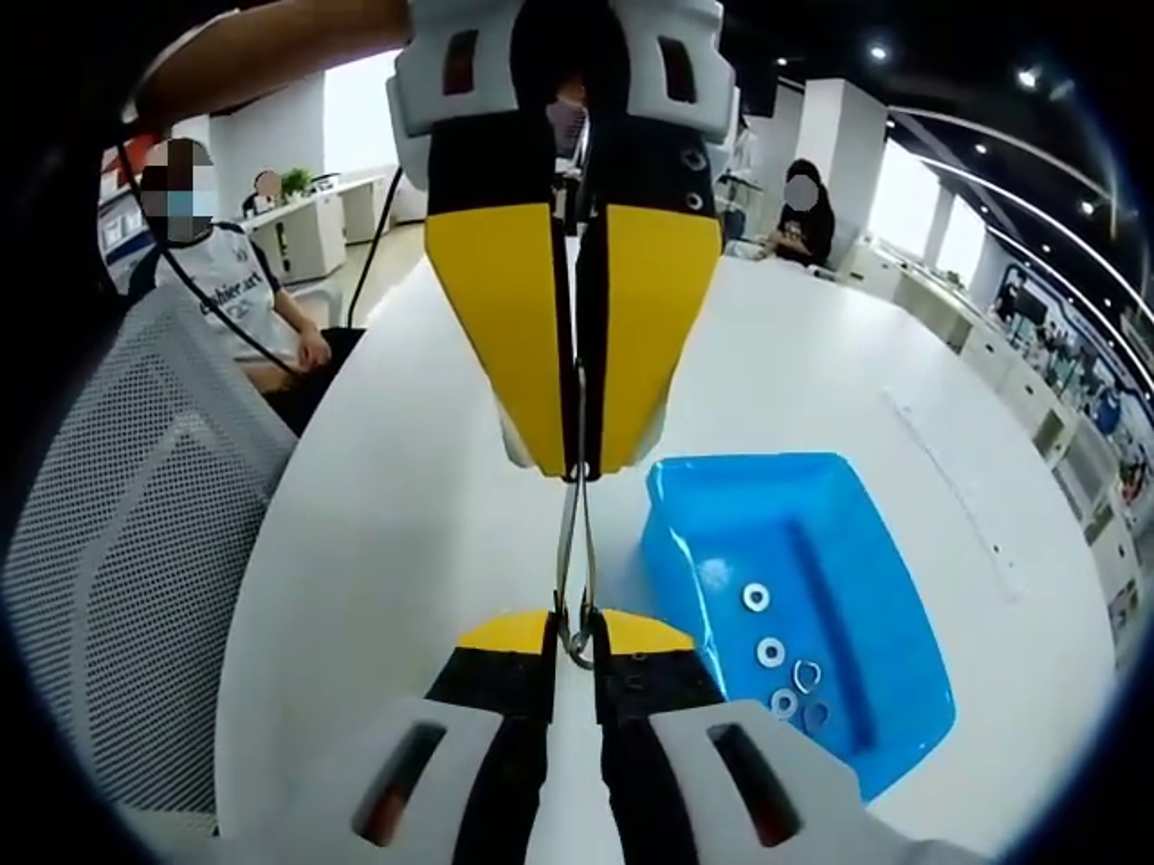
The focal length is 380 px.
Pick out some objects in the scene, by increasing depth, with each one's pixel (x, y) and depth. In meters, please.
blue plastic tray: [783, 570]; 0.181 m
white cabinet: [305, 240]; 2.182 m
white cabinet: [864, 269]; 2.347 m
white cabinet: [363, 204]; 2.801 m
white cabinet: [410, 204]; 3.400 m

